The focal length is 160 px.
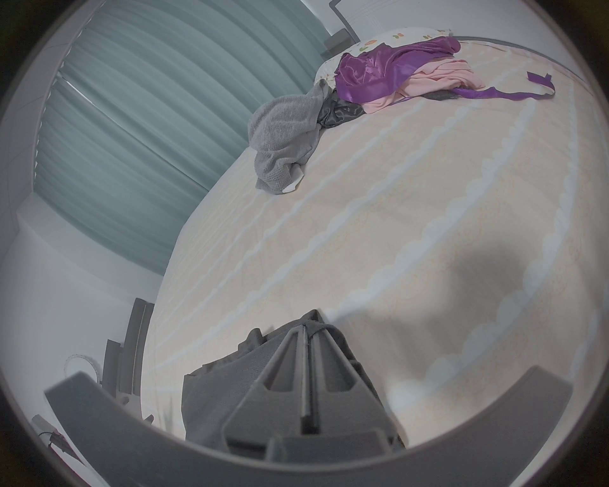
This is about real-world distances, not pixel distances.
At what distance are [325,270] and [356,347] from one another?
0.07 m

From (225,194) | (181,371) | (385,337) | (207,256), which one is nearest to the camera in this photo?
(385,337)

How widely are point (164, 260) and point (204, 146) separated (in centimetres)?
157.1

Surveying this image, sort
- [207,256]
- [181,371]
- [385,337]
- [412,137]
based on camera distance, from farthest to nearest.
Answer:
[207,256], [181,371], [412,137], [385,337]

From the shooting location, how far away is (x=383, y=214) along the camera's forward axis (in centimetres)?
14.1

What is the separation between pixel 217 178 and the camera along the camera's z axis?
4.368ft

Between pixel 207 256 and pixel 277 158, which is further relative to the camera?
pixel 207 256

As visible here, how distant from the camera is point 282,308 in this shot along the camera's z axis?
6.44 inches

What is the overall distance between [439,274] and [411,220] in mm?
50

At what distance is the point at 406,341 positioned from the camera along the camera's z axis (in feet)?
0.28

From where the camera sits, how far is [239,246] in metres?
0.29

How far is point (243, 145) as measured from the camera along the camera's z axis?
3.935 feet

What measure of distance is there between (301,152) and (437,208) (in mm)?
251

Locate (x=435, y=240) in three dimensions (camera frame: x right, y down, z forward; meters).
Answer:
(0.097, -0.002, 0.102)

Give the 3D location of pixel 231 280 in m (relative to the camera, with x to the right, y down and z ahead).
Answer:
(-0.120, 0.060, 0.255)

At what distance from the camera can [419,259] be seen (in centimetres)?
10.5

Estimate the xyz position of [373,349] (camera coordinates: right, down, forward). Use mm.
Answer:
(48, 73, 97)

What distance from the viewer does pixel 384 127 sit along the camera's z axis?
0.20m

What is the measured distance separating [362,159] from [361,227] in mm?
108

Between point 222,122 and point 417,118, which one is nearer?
point 417,118

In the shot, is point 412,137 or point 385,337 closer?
point 385,337

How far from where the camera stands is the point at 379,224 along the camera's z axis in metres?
0.14
